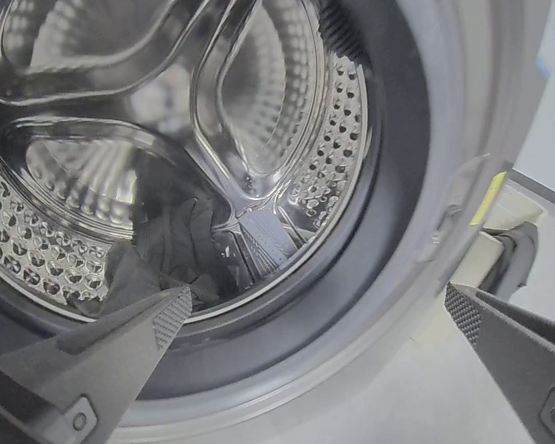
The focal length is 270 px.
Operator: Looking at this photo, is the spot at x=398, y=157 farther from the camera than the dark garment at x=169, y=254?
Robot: no
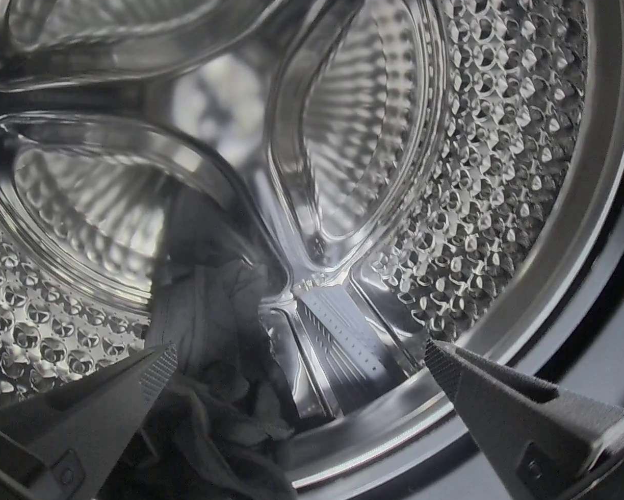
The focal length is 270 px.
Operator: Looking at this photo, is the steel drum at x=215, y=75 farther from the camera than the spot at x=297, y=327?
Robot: no
